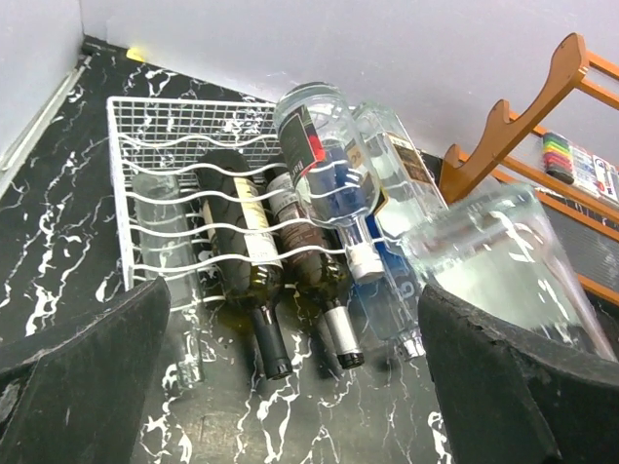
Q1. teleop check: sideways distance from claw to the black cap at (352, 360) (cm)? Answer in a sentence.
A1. The lateral shift required before the jaws line up with the black cap at (352, 360) is 6.4 cm to the right.

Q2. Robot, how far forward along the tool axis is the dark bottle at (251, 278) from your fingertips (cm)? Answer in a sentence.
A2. For the fingertips to be even with the dark bottle at (251, 278), the arm must advance 18.4 cm.

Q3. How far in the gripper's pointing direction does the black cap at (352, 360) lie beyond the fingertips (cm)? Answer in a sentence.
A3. For the fingertips to be even with the black cap at (352, 360), the arm must advance 11.4 cm.

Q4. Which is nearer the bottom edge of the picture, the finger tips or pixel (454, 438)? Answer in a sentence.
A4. Pixel (454, 438) is closer to the bottom edge than the finger tips.

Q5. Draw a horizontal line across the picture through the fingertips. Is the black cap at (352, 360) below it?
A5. Yes.

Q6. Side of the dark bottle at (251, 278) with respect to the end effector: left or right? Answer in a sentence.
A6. Relative to the gripper, the dark bottle at (251, 278) is on the left.

